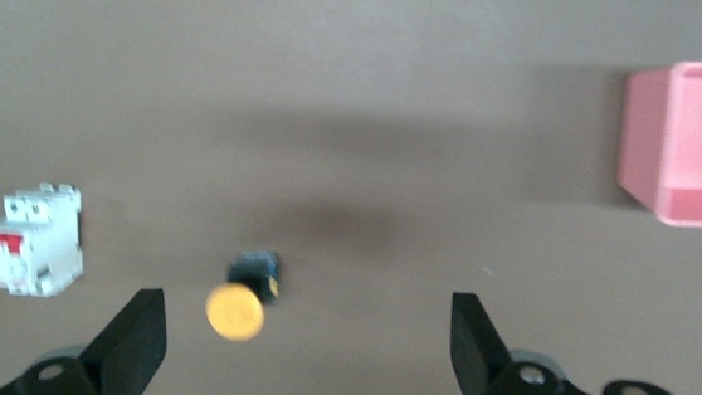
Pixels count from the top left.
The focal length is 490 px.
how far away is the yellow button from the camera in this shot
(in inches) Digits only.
13

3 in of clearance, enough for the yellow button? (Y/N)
Y

